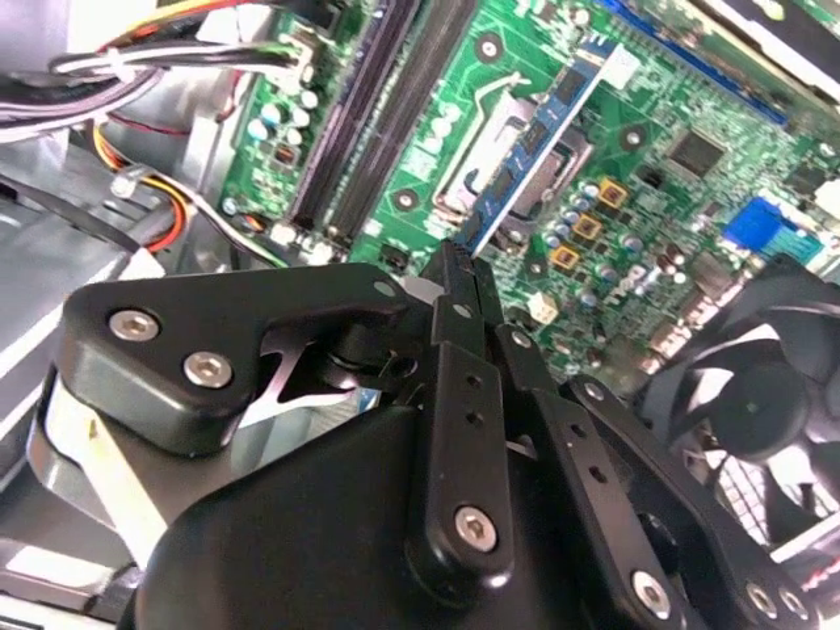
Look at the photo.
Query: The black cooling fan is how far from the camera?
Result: The camera is separated from the black cooling fan by 7.4 inches.
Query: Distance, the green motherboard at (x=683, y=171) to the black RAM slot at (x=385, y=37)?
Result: Taking depth into account, the green motherboard at (x=683, y=171) and the black RAM slot at (x=385, y=37) are 5.7 inches apart.
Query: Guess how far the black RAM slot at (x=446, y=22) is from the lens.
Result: The distance between the lens and the black RAM slot at (x=446, y=22) is 8.2 inches.
